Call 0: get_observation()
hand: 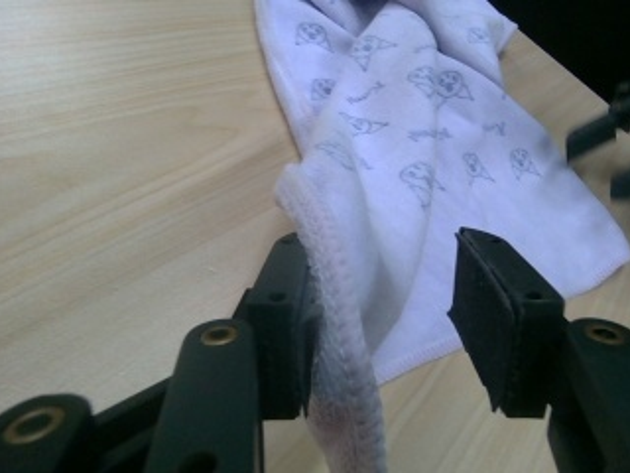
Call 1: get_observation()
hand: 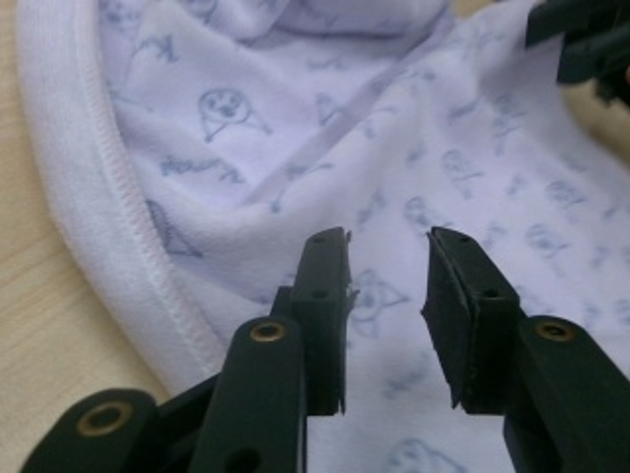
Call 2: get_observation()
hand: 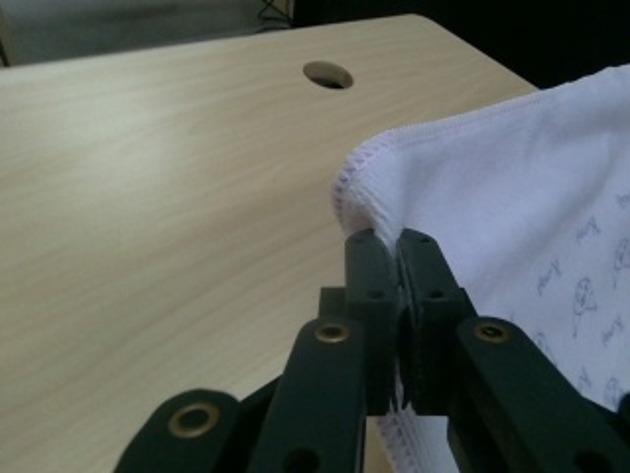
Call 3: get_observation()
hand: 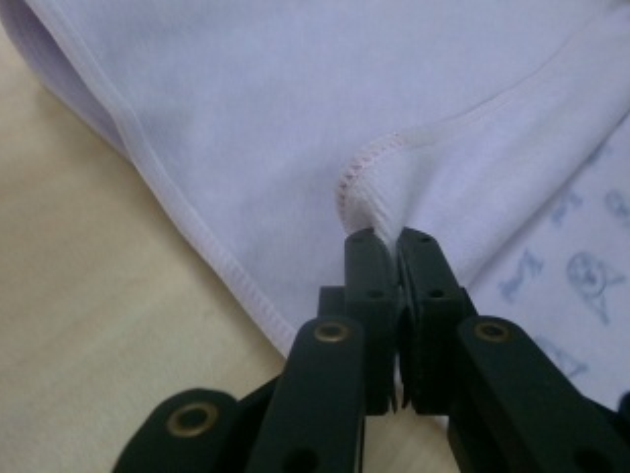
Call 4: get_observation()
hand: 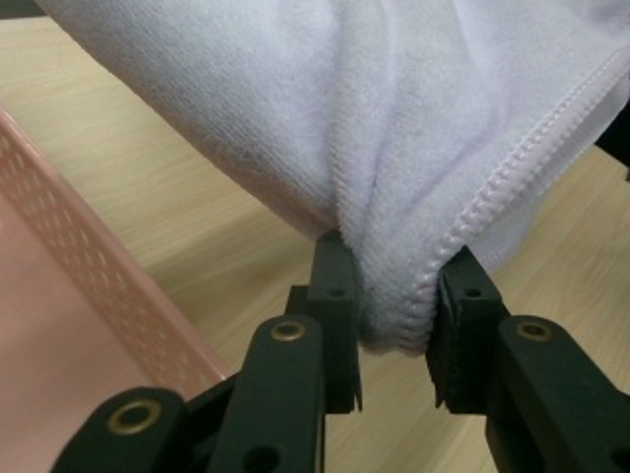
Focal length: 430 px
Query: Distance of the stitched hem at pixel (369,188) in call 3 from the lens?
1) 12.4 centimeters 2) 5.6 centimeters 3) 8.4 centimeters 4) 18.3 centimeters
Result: 1) 12.4 centimeters
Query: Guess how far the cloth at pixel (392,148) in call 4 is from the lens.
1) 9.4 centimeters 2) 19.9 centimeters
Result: 1) 9.4 centimeters
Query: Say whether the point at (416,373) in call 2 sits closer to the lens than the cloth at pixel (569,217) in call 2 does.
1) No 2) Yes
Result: 2) Yes
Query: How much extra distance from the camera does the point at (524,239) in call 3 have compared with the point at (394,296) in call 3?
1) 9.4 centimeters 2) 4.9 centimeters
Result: 1) 9.4 centimeters
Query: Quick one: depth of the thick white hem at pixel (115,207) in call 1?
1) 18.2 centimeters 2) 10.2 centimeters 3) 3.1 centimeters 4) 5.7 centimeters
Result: 2) 10.2 centimeters
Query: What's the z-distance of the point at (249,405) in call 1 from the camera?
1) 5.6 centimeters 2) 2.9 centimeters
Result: 1) 5.6 centimeters
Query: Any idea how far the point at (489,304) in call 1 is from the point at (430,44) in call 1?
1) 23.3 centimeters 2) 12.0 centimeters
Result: 1) 23.3 centimeters
